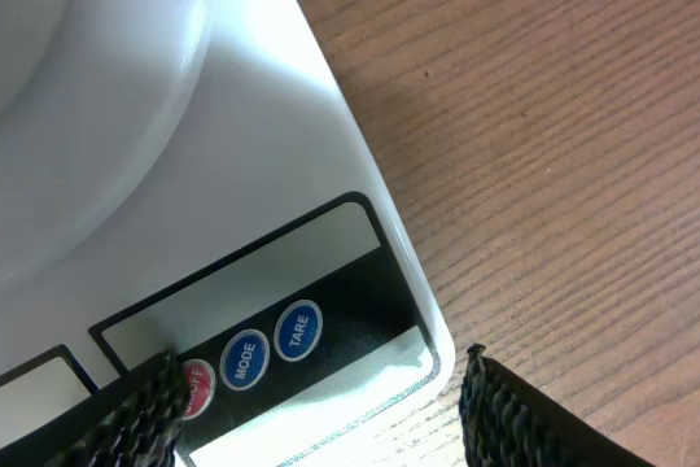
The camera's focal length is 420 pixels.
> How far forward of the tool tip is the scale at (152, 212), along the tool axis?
1.1 cm
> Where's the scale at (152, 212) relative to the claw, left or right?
left
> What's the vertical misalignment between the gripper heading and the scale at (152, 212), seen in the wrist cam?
up 3.7 cm
